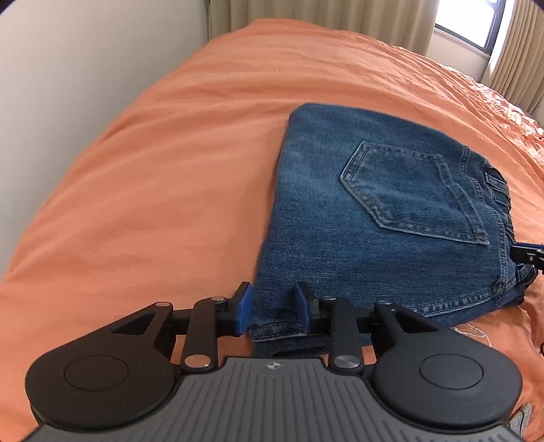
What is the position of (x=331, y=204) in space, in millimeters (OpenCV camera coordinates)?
(48, -19, 201)

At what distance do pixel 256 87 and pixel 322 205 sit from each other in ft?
0.79

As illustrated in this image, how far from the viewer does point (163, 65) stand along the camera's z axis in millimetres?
969

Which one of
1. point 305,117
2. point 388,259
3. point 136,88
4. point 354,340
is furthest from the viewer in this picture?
point 136,88

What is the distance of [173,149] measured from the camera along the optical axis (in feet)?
0.82

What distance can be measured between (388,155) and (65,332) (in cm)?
34.3

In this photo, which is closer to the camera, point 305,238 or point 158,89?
point 305,238

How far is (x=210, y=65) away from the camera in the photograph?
388 mm

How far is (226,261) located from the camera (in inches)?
7.52

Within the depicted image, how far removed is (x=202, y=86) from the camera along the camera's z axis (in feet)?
1.08

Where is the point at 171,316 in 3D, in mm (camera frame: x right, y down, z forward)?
(-39, 35, 89)

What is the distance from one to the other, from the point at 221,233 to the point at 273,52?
0.45 meters

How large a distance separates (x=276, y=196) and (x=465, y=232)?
17.7cm

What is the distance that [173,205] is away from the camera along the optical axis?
0.702ft

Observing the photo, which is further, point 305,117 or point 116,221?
point 305,117

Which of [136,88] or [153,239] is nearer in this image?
[153,239]

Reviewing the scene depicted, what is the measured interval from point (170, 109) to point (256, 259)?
0.797 feet

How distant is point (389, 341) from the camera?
70mm

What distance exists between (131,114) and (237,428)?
377mm

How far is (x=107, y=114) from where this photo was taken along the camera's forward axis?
2.424 feet

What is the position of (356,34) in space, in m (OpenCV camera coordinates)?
(0.346, -0.783, 0.766)

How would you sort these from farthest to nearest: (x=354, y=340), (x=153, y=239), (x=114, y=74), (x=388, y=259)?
(x=114, y=74) > (x=153, y=239) > (x=388, y=259) > (x=354, y=340)

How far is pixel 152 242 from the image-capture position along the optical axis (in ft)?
0.63
